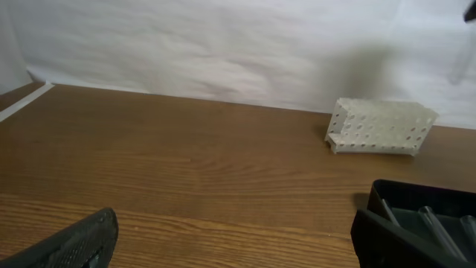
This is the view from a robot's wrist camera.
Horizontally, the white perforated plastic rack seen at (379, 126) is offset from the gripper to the right.
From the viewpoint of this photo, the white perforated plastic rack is 441 mm away.
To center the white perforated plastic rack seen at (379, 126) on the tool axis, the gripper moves 260 mm to the right and 108 mm down.
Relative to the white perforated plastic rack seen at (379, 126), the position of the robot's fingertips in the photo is lower.
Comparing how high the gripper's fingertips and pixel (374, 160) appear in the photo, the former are lower.
